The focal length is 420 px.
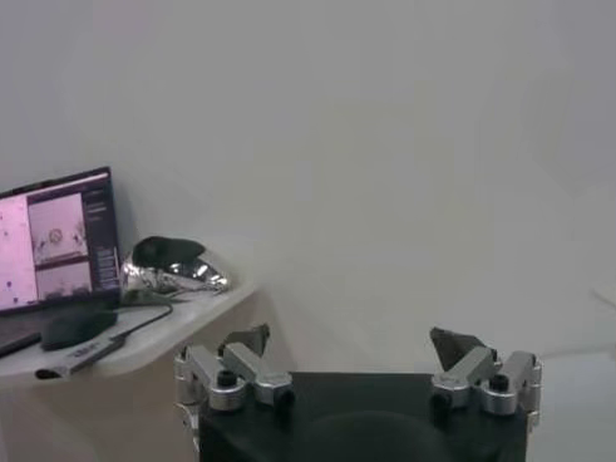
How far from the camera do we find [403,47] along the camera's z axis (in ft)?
2.20

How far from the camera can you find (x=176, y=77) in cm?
79.7

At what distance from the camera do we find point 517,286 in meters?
0.64

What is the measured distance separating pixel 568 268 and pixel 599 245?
55mm

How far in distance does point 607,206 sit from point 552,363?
0.830 feet

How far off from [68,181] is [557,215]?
90.6 cm

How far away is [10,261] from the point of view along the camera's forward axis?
0.89 m

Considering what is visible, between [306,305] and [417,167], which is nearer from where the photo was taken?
[417,167]

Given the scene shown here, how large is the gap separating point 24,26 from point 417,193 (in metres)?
0.87

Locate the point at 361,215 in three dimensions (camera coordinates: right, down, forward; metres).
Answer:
(0.093, -0.027, 0.706)

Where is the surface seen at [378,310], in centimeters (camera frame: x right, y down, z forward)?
(12.2, 13.7, 70.6)

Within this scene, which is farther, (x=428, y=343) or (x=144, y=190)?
(x=144, y=190)

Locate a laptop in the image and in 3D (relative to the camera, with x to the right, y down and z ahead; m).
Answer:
(39, 245), at (-0.544, 0.029, 0.870)

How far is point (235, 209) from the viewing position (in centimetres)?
77.4

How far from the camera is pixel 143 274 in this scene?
0.74 m

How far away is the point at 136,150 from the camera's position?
83.1 centimetres

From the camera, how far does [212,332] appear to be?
795 millimetres

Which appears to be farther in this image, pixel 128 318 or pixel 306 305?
pixel 306 305
